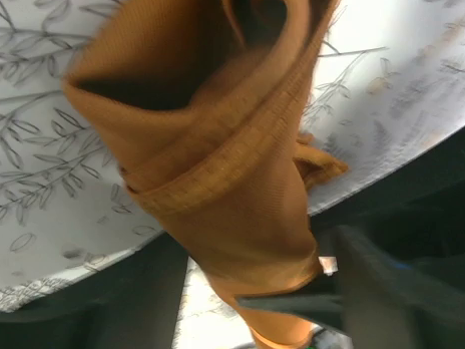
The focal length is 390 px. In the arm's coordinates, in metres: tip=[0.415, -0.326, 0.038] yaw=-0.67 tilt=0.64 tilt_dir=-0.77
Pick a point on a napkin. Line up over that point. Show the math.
Napkin: pixel (221, 140)
Spot straight below the gripper: (233, 200)
Gap right in the image ~ -0.015 m
Gap up in the image ~ 0.065 m
Image right, in the arm's axes = (cos(yaw), sin(yaw)) = (cos(-0.67), sin(-0.67)) = (0.784, -0.621)
Image up, in the arm's axes = (-sin(yaw), cos(yaw)) = (0.621, 0.784)
Move = gap right * image right + gap up * image up = -0.015 * (0.784, -0.621) + 0.065 * (0.621, 0.784) = (0.029, 0.060) m
Target = tip + move = (0.415, -0.326) + (0.029, 0.060) = (0.444, -0.266) m
Length of the move = sqrt(0.029**2 + 0.060**2) = 0.067 m
Lined up before moving (within 0.02 m)? 0.067 >= 0.02, so no
